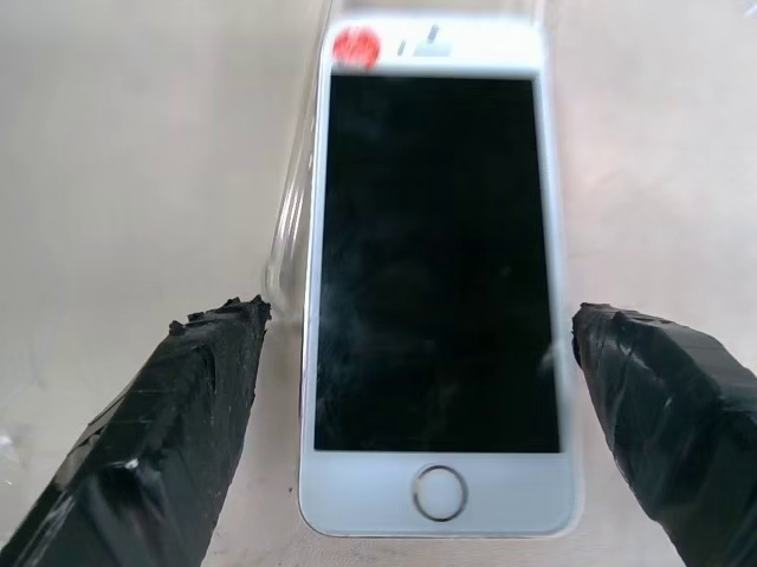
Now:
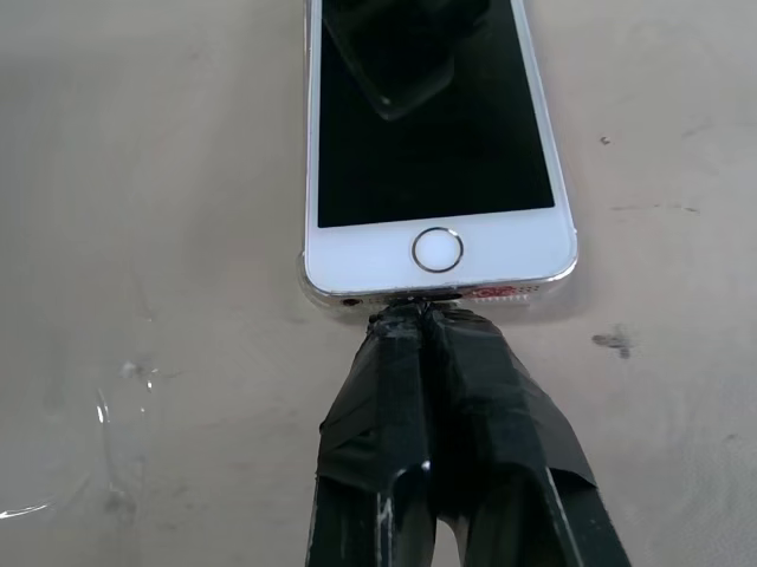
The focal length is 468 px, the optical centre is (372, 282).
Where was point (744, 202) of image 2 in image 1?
hidden
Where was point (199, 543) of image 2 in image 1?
out of view
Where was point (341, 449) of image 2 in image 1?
on the gripper
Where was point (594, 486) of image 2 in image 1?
on the gripper
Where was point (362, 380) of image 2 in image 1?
on the gripper
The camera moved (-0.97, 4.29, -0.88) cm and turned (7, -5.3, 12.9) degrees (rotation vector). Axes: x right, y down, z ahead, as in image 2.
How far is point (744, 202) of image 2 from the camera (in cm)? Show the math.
In image 1: hidden, so can't triangulate
Estimated depth ≈ 10.9 cm
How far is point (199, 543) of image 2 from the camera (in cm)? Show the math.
In image 1: out of view, so can't triangulate
Estimated depth ≈ 9.5 cm
